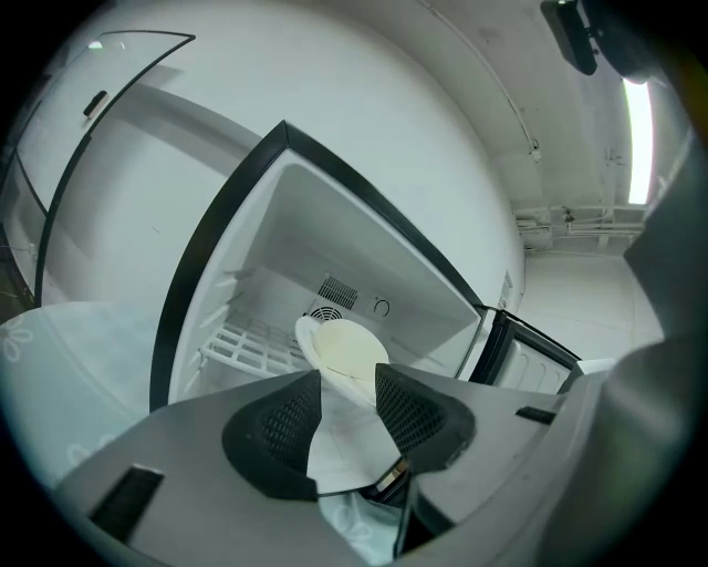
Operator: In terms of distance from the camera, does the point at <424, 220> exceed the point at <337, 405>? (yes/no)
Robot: Yes.
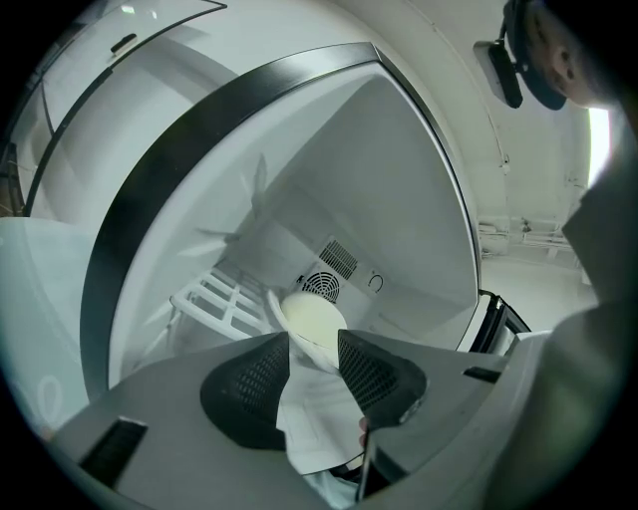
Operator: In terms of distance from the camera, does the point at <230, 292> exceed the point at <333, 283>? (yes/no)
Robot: No.
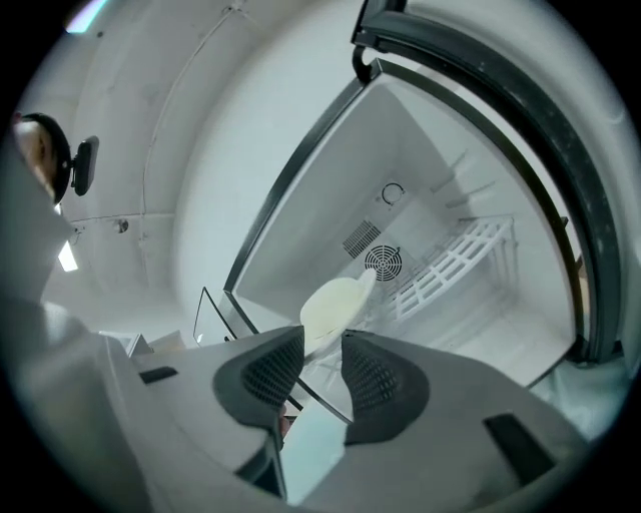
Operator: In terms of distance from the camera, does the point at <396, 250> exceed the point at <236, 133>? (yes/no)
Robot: No.
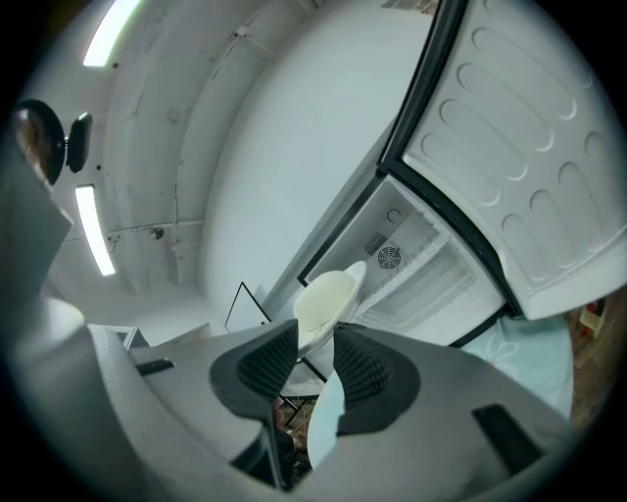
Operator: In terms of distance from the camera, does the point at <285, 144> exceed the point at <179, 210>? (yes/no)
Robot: No.
